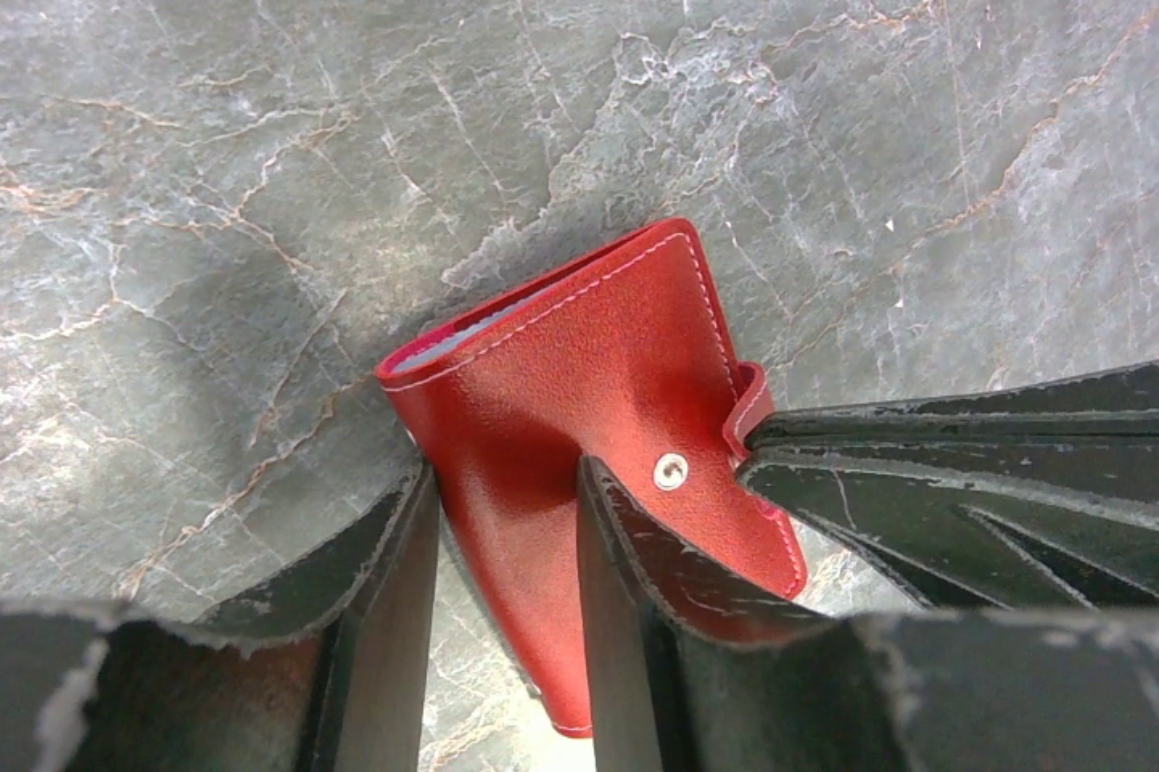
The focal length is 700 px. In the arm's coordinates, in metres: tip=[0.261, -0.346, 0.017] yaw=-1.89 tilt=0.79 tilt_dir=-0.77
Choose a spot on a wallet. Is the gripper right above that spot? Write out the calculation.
Wallet: pixel (586, 369)
Where the gripper would land: (505, 475)
Gap right in the picture ~ 0.014 m
Gap up in the picture ~ 0.024 m
Picture right, in the arm's axes = (cos(yaw), sin(yaw)) = (cos(-1.89), sin(-1.89)) = (-0.314, -0.949)
Picture up, in the arm's axes = (-sin(yaw), cos(yaw)) = (0.949, -0.314)
Move = gap right * picture right + gap up * picture up = 0.014 * (-0.314, -0.949) + 0.024 * (0.949, -0.314) = (0.018, -0.021) m
Goal = tip + move = (0.261, -0.346) + (0.018, -0.021) = (0.279, -0.367) m
Distance to move = sqrt(0.018**2 + (-0.021)**2) = 0.028 m
Lined up (within 0.02 m)? 0.028 >= 0.02, so no
